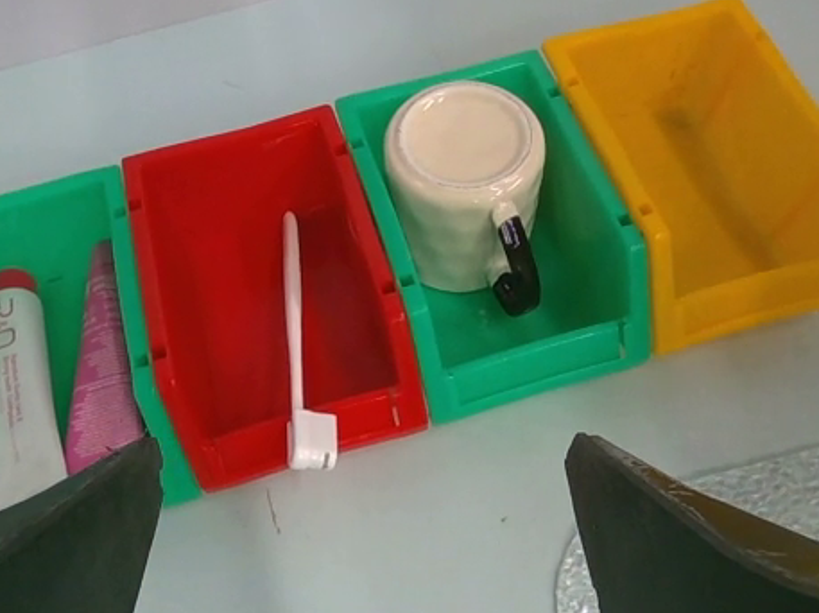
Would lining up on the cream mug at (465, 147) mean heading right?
yes
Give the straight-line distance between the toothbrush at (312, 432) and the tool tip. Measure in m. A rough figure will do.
My estimate: 0.19 metres.
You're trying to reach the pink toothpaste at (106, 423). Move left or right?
Looks like left.
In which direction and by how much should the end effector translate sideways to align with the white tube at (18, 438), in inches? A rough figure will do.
7 inches left, roughly.
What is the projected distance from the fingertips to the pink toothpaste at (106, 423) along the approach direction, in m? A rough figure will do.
It's 0.12 metres.
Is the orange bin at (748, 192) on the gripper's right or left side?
I'm going with right.
